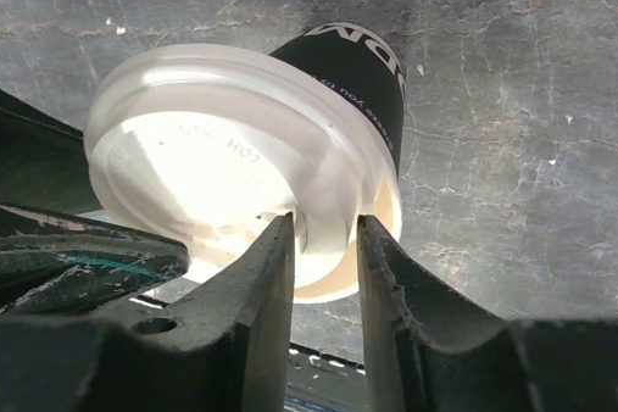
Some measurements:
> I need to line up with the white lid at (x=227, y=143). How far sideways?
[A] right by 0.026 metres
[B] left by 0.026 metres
B
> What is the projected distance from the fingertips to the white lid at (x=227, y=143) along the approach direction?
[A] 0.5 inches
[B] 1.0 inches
A
